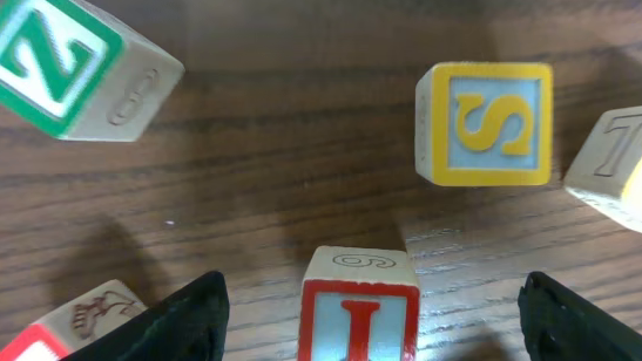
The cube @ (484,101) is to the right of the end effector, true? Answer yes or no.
yes
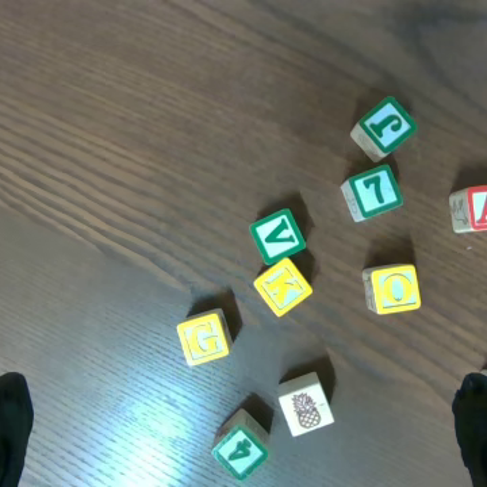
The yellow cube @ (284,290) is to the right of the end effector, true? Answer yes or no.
yes
